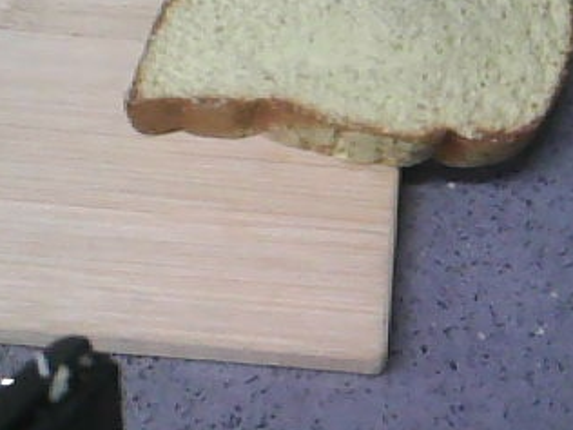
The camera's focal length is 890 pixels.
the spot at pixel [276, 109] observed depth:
28.6 centimeters
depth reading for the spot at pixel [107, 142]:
30.3 centimeters
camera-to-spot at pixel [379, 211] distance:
28.6 centimeters
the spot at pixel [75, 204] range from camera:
29.2 centimeters
